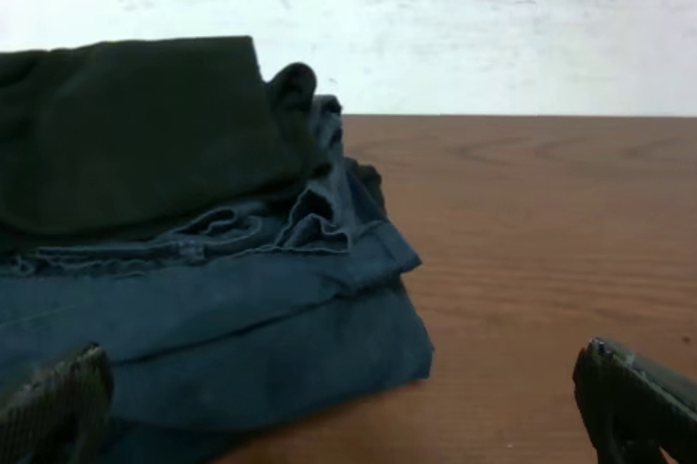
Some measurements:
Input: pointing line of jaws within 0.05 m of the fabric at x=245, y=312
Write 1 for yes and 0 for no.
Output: 0
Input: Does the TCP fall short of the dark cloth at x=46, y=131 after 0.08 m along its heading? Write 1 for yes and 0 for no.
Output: 1
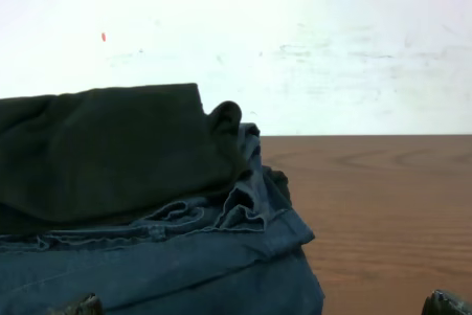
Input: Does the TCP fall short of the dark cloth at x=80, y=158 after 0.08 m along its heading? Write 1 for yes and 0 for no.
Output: 1
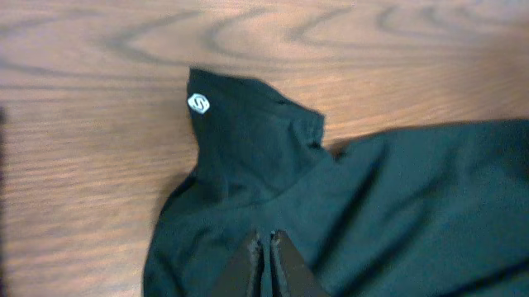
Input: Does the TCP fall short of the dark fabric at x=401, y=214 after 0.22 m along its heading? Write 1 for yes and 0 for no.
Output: 0
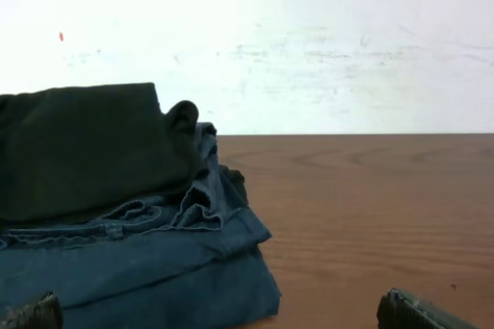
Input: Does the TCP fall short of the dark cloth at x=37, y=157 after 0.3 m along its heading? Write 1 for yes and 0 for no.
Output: 0
